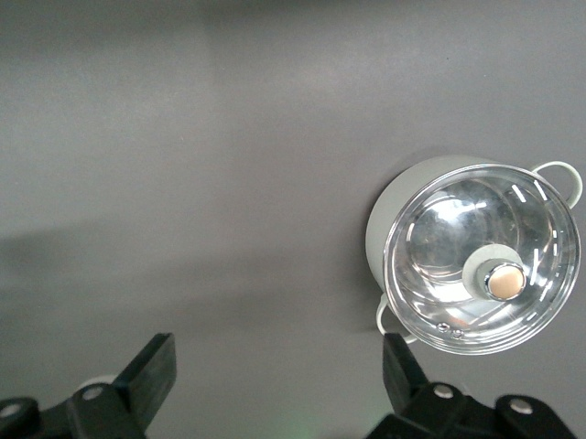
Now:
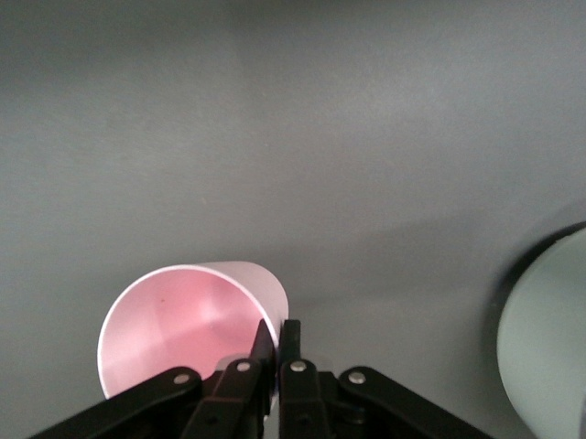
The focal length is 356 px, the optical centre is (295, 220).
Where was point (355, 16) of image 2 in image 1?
[283, 21]
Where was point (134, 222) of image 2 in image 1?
[134, 149]
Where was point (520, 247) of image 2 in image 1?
[385, 178]
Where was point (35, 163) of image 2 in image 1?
[67, 105]
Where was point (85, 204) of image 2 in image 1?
[101, 135]
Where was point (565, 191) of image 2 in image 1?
[412, 143]
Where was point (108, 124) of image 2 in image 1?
[119, 82]
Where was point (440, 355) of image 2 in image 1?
[334, 248]
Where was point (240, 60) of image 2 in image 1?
[208, 45]
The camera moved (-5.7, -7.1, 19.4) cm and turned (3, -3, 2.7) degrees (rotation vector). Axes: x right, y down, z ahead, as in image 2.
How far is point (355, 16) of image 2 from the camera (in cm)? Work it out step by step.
Match in image 1: (283, 21)
Lens distortion: small
With the camera's turn undone = (283, 21) rotated by (-3, 3, -2.7) degrees = (293, 45)
Disparity in x = 293 - 355 = -62 px
Pixels from centre = 293 - 295 = -2 px
Depth = (focal length · move right - pixels from centre · move ahead) / disparity = (356 · (-5.7) - (-2) · 19.4) / (-62) = (-2029.2 - (-38.8)) / (-62) = -1990.4 / (-62) = 32.1 cm
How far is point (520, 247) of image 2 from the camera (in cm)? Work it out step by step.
Match in image 1: (385, 178)
Lens distortion: small
With the camera's turn undone = (385, 178) rotated by (-3, 3, -2.7) degrees = (403, 192)
Disparity in x = 403 - 520 = -117 px
Pixels from centre = 403 - 295 = 108 px
Depth = (focal length · move right - pixels from centre · move ahead) / disparity = (356 · (-5.7) - 108 · 19.4) / (-117) = (-2029.2 - 2095.2) / (-117) = -4124.4 / (-117) = 35.3 cm
